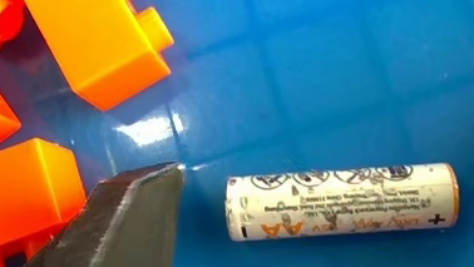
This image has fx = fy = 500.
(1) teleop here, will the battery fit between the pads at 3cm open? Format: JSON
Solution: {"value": true}
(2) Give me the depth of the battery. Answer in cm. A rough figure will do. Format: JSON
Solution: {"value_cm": 10}
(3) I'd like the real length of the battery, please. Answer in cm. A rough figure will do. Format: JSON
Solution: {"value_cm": 5}
